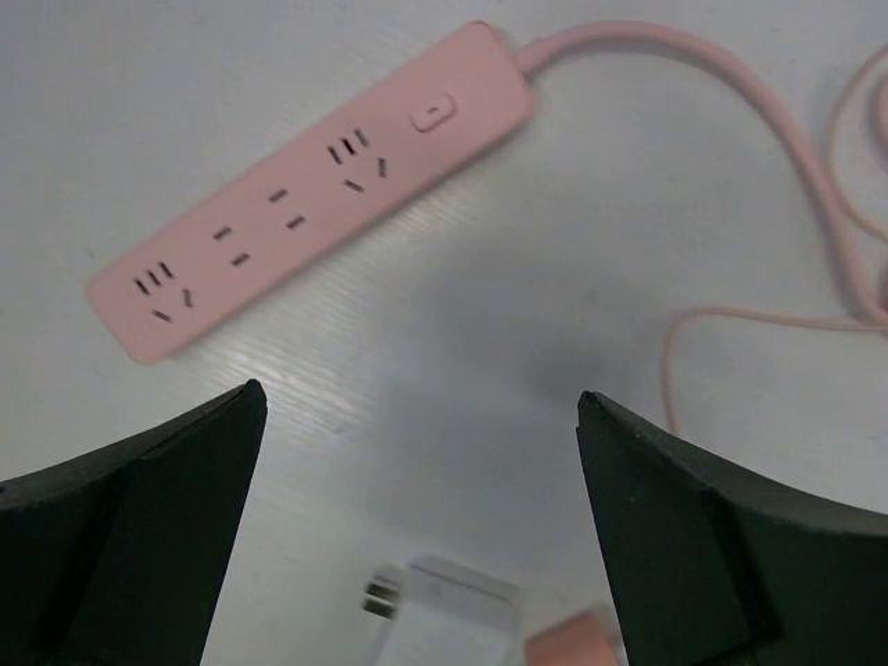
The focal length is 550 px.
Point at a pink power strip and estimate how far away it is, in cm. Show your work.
Pixel: (448, 104)
Edges: (109, 328), (515, 61)
Span in pixels = √((515 − 109)² + (328 − 61)²) = 486 px
Real span ≈ 20.4 cm
Depth = focal length × real span ÷ span in pixels = 550 × 20.4 ÷ 486 = 23.1 cm
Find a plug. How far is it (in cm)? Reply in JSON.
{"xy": [451, 613], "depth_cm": 25.5}
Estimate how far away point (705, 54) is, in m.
0.24
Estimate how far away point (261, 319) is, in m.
0.26
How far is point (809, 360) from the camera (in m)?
0.27
